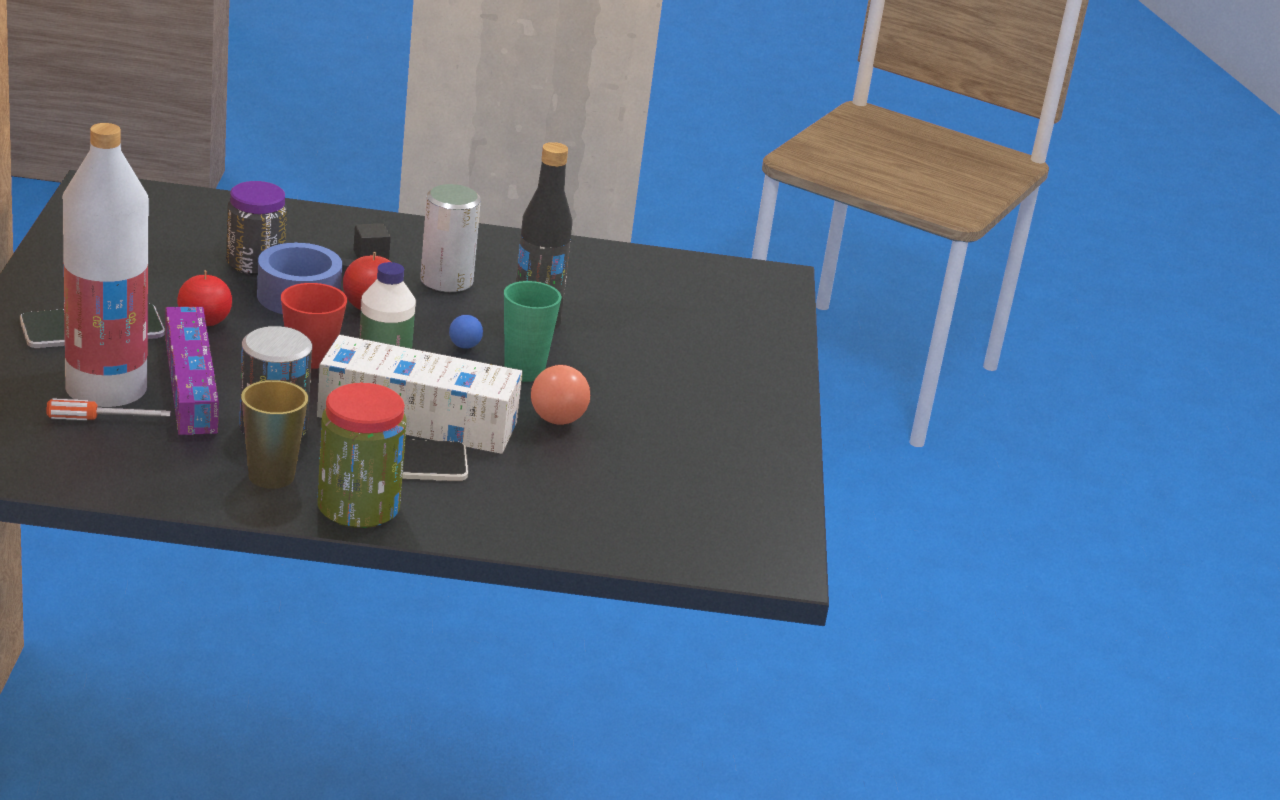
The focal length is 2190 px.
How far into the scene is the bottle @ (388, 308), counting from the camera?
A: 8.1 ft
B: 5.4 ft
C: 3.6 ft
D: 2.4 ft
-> A
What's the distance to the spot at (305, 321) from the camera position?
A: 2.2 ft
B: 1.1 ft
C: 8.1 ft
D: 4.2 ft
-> C
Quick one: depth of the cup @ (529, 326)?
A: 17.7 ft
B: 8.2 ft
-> B
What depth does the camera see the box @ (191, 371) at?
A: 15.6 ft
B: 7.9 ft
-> B
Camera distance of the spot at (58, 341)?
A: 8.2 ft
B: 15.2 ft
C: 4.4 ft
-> A
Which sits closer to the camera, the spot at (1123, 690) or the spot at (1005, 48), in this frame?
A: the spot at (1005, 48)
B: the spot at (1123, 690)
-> B
